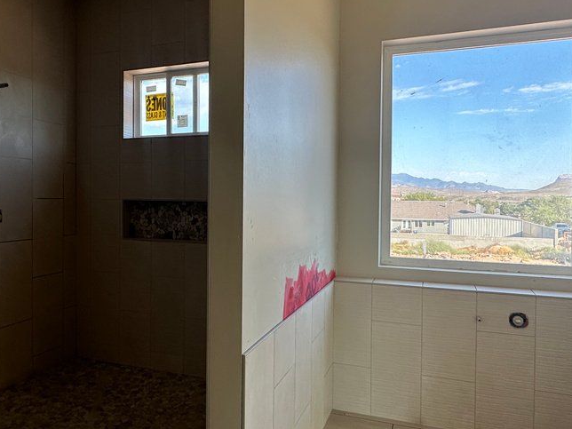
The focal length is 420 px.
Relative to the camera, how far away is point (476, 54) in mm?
2341

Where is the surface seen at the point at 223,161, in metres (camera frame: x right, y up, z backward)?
(-0.19, 0.16, -1.28)

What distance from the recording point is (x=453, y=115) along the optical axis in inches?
94.3

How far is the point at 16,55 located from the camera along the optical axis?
8.86ft

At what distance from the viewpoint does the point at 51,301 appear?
3.02 m

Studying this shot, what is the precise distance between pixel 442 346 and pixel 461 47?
163 centimetres

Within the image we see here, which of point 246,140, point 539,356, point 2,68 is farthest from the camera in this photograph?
point 2,68

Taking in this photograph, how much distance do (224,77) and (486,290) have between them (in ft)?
5.72

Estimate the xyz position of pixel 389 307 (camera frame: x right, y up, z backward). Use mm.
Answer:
(563, -507, -2346)

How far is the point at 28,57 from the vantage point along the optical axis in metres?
2.79

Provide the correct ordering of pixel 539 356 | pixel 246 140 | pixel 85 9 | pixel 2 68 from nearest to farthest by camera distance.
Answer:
pixel 246 140
pixel 539 356
pixel 2 68
pixel 85 9

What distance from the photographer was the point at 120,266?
3.11 m

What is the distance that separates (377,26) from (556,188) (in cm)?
131

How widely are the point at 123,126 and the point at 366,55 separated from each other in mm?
1791

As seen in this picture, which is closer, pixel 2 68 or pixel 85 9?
pixel 2 68

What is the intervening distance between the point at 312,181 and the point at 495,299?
1127mm

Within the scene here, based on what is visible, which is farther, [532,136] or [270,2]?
[532,136]

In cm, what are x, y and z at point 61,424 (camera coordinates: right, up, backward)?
(-122, -114, -228)

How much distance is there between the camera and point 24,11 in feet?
9.03

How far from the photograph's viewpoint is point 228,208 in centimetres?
127

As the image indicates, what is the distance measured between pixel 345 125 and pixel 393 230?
0.68m

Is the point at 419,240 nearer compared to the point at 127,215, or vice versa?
the point at 419,240

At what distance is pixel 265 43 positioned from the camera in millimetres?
1414
